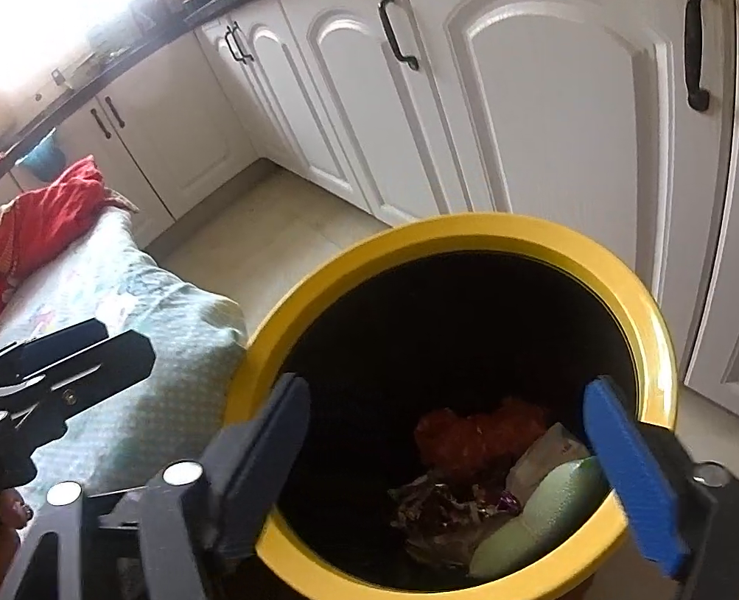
The surface at (460, 355) has a depth from the camera of 15.6 inches.
The surface at (233, 551) has a depth from the camera of 2.8 inches.
The surface at (698, 519) has a depth from the camera of 2.2 inches.
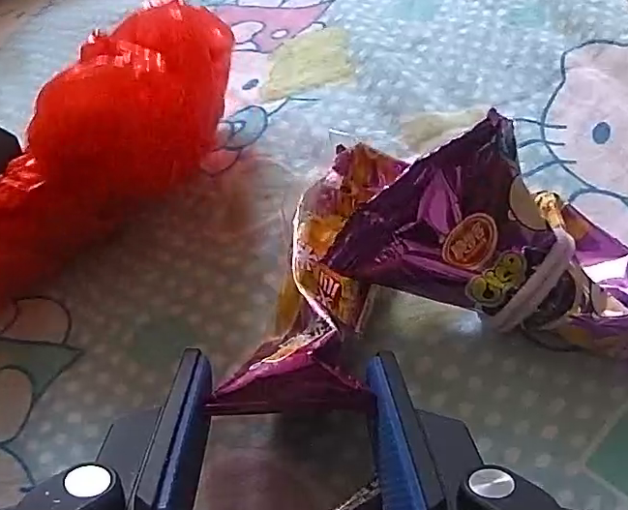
The surface at (330, 504) has a depth from the camera of 4.7 inches.
The surface at (176, 501) has a depth from the camera of 3.2 inches.
The surface at (559, 14) has a depth from the camera of 7.8 inches.
